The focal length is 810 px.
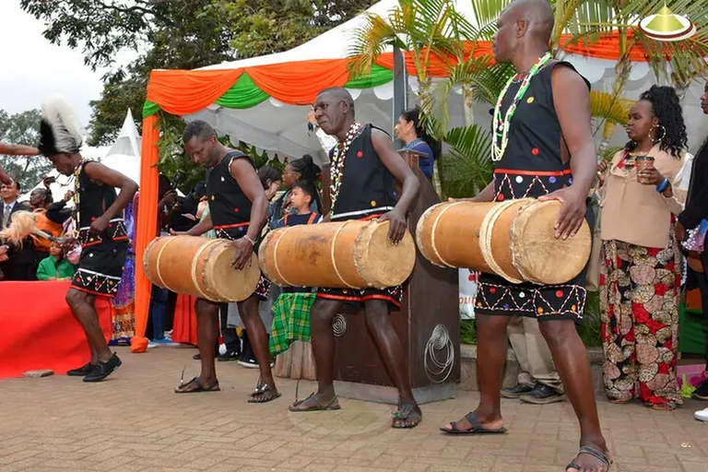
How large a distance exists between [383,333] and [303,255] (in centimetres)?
64

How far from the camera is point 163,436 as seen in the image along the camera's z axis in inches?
169

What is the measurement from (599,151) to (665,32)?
5.65ft

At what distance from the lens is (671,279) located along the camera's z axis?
5.28 meters

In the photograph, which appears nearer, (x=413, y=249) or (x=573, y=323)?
(x=573, y=323)

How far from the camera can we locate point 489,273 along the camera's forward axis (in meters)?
3.88

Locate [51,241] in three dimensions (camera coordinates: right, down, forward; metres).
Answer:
(-3.46, 0.07, 9.23)

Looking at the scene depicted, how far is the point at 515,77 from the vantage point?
12.7ft

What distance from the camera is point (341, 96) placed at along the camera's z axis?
4.91 meters

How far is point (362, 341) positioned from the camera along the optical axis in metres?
5.56

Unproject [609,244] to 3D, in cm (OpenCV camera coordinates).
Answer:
(172, 6, 544)

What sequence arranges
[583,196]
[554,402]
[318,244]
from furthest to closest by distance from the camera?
[554,402], [318,244], [583,196]

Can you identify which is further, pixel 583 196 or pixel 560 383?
pixel 560 383

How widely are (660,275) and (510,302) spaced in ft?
6.08

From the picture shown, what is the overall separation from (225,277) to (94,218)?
198 centimetres

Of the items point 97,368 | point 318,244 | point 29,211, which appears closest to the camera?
point 318,244

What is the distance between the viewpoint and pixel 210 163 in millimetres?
5707

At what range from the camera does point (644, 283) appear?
528 cm

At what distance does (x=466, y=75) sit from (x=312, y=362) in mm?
2821

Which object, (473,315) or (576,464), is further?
(473,315)

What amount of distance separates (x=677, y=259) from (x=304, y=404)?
8.63 ft

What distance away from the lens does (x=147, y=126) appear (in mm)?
8852

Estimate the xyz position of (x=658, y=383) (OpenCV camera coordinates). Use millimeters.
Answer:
(1998, 964, 5293)
